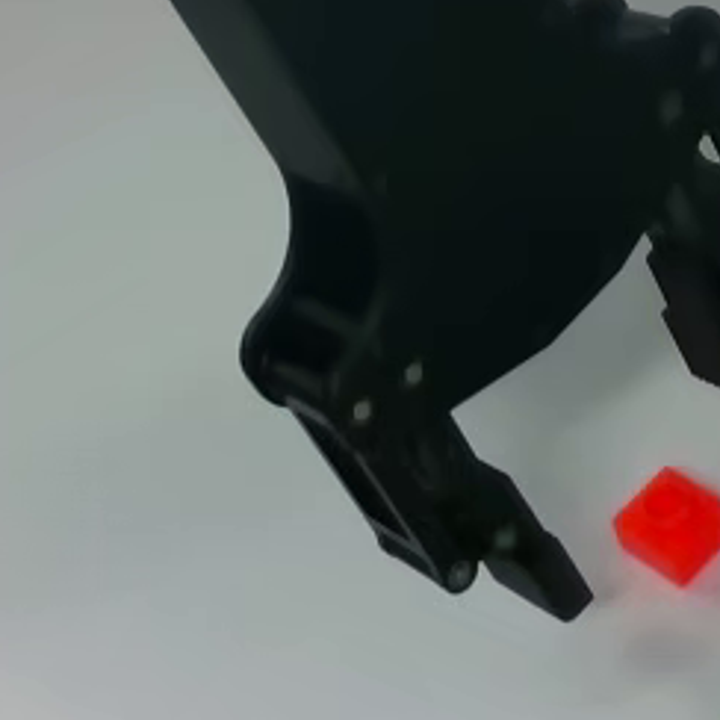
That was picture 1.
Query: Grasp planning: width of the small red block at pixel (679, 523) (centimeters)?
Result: 1.9 centimeters.
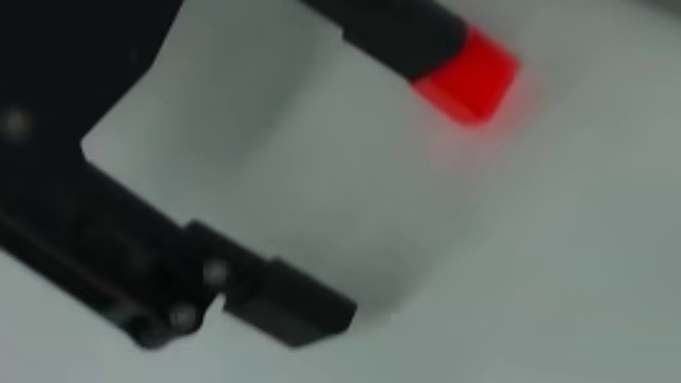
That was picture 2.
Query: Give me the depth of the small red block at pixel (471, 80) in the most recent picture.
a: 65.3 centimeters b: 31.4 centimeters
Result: b
